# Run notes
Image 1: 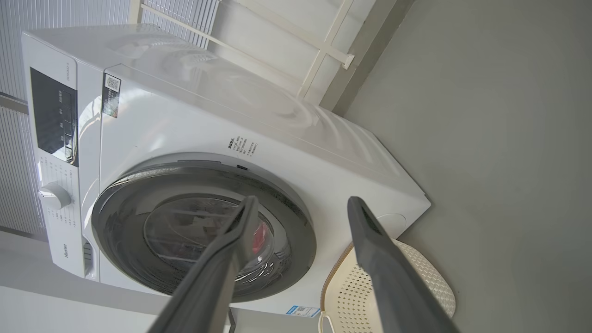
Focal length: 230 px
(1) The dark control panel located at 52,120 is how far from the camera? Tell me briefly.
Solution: Looks like 36.8cm.
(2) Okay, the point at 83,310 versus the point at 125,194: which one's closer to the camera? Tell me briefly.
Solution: The point at 125,194.
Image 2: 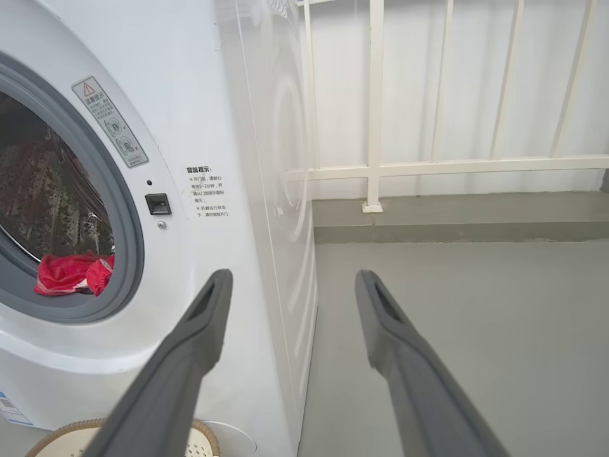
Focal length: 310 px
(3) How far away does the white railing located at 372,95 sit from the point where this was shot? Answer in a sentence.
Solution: Its depth is about 113.4cm.
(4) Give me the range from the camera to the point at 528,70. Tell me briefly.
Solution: About 111.0cm.
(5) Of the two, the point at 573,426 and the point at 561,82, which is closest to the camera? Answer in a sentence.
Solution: The point at 573,426 is nearer.
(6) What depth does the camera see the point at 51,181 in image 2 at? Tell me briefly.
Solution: Depth: 65.8cm.
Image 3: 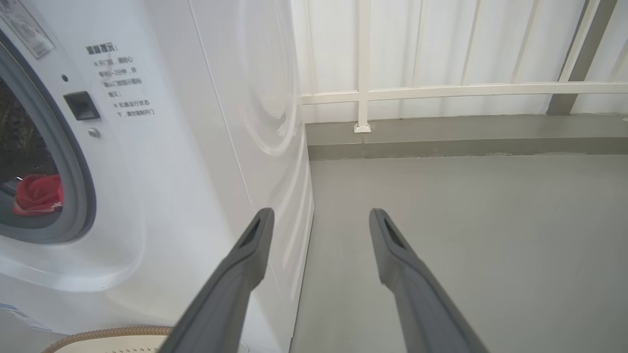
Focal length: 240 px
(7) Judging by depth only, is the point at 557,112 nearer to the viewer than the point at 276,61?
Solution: no
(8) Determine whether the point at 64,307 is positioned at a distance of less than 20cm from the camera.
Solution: no
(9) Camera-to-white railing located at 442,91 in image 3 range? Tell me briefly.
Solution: 102.7cm from the camera.
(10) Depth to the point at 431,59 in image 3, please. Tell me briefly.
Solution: 102.6cm or so.
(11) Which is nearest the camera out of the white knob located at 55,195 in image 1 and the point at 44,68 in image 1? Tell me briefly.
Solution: Going with the point at 44,68 in image 1.
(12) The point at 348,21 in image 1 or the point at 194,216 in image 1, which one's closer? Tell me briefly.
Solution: Going with the point at 194,216 in image 1.
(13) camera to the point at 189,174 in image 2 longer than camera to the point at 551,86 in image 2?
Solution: no
